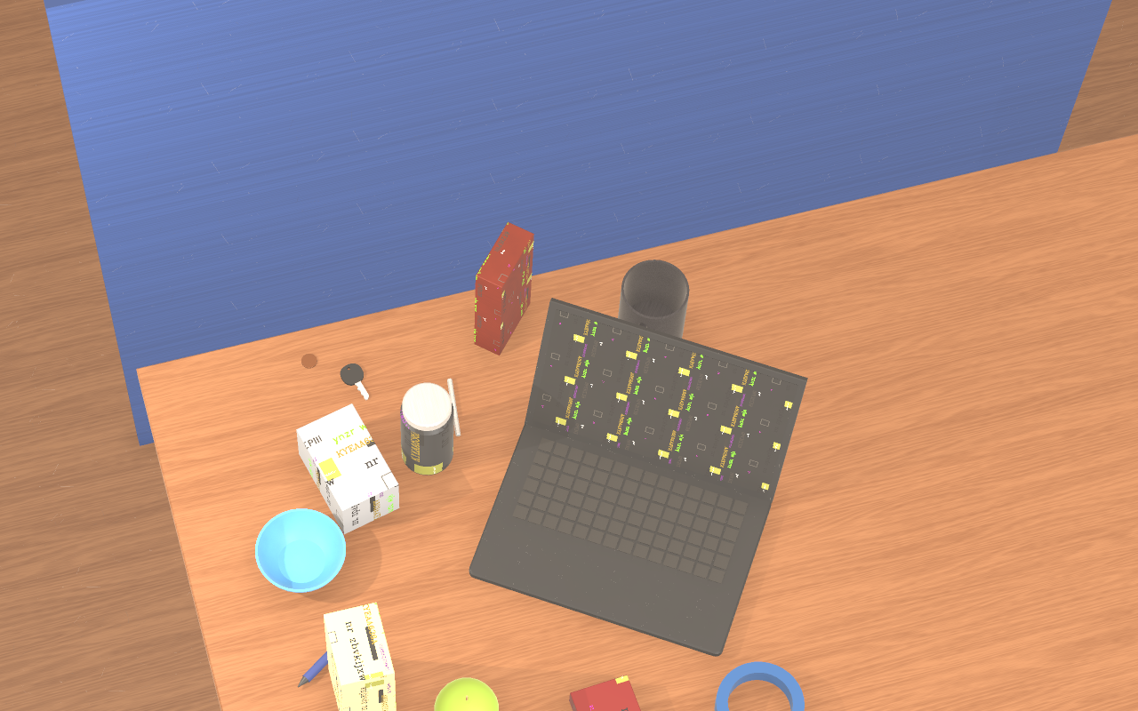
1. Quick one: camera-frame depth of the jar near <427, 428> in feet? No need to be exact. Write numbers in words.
eleven feet
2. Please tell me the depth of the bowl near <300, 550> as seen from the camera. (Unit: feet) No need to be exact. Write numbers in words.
eleven feet
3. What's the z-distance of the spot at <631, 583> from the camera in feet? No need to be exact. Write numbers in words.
eleven feet
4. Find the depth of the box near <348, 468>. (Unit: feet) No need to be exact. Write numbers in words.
eleven feet
